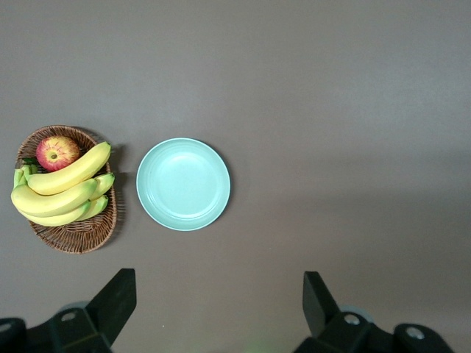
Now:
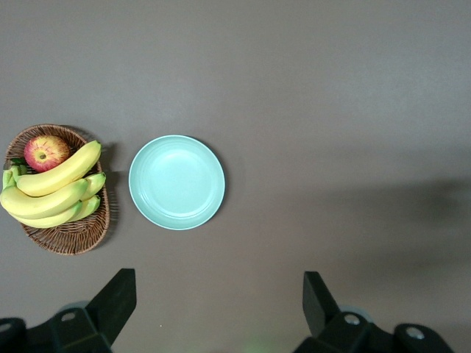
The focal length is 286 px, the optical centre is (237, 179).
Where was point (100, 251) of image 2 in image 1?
[106, 251]
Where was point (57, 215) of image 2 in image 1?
[66, 214]
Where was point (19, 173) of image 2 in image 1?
[30, 173]
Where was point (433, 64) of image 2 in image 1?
[433, 74]
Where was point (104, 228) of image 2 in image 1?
[111, 227]
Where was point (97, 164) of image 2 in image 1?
[106, 165]
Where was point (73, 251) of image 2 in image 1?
[79, 250]
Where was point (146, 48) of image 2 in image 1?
[157, 53]
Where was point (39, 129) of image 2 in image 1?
[51, 130]
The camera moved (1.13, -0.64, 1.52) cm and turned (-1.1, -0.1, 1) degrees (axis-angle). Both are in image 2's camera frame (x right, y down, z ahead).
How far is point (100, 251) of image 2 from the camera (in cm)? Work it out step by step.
In image 1: (106, 251)
Lens distortion: small
With the camera's turn undone = (106, 251) rotated by (1.1, 0.1, -1) degrees = (108, 247)
Disparity in x = 108 - 100 = 8 px, too small to triangulate
Depth by eye ≈ 64.8 cm
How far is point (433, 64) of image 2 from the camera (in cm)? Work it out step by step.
In image 1: (433, 74)
Lens distortion: small
With the camera's turn undone = (433, 74) rotated by (1.1, 0.1, -1) degrees = (433, 64)
Disparity in x = 433 - 433 = 0 px, too small to triangulate
Depth by eye ≈ 54.4 cm
